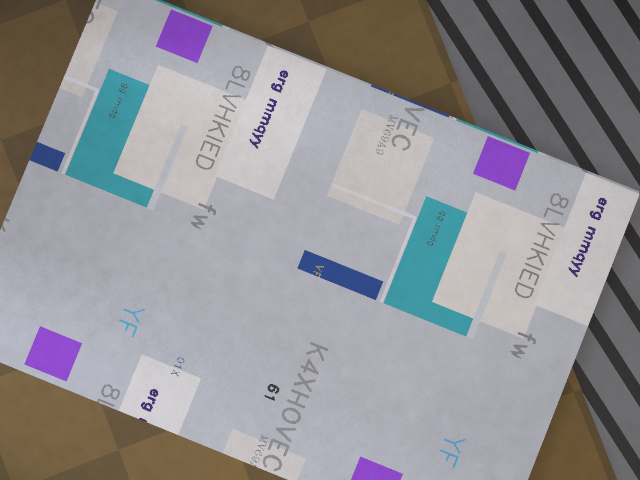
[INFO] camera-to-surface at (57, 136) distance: 20.5 cm
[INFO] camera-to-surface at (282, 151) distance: 20.5 cm
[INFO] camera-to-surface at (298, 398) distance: 20.3 cm
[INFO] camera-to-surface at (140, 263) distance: 20.4 cm
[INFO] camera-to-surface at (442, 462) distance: 20.2 cm
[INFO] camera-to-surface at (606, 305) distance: 23.2 cm
